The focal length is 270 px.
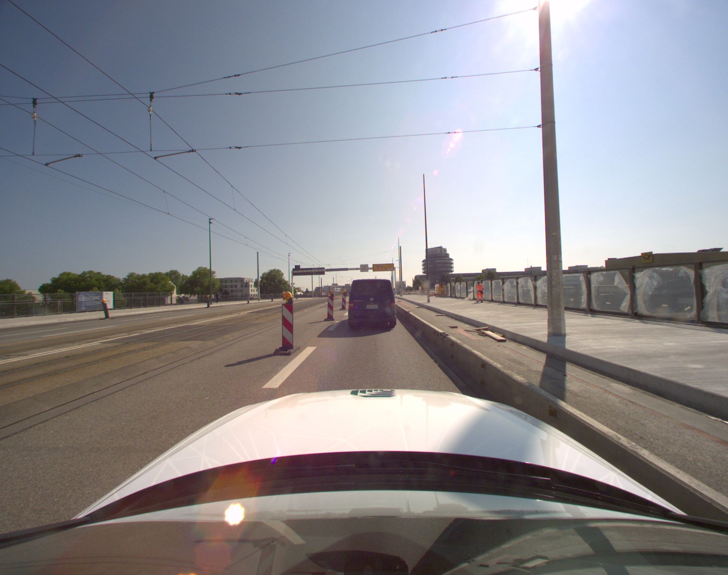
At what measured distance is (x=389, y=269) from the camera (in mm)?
74168

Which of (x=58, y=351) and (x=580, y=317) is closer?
(x=58, y=351)

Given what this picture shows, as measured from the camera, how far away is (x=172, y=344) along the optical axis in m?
7.00

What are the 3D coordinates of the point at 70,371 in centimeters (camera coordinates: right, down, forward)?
(-525, 148, 479)

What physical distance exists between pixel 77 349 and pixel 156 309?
2850 centimetres

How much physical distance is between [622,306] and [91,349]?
1692 centimetres

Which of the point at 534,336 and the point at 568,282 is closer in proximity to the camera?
the point at 534,336

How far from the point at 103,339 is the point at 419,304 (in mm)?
21796

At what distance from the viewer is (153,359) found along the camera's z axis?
5.52 metres

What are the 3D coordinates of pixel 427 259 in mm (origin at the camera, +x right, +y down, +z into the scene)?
(5552, -2419, 25687)

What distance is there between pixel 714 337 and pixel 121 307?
42.3 metres

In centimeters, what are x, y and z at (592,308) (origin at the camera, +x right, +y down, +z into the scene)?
(987, 100, 1202)

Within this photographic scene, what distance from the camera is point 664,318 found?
29.7 ft

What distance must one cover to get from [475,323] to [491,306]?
6390mm

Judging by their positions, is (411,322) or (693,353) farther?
(411,322)

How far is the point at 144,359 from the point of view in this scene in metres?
5.52

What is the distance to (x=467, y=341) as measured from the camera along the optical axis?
781cm

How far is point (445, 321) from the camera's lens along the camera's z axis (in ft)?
41.1

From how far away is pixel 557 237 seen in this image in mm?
7517

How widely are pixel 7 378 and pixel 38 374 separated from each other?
1.17ft

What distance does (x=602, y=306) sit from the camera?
11.5 m

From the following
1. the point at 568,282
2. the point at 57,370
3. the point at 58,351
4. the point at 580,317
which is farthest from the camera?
the point at 568,282

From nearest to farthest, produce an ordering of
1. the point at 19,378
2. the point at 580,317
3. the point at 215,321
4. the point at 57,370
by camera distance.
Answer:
the point at 19,378, the point at 57,370, the point at 580,317, the point at 215,321
